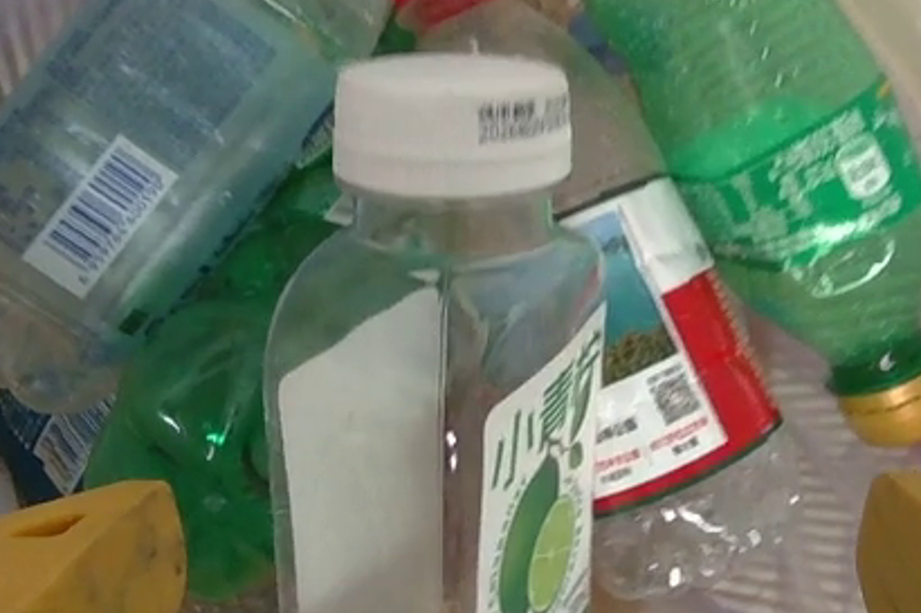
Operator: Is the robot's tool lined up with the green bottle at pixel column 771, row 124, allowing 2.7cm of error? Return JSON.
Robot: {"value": false}
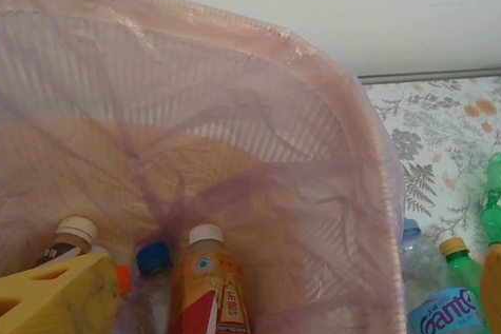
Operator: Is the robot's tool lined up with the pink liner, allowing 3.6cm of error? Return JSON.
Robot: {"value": false}
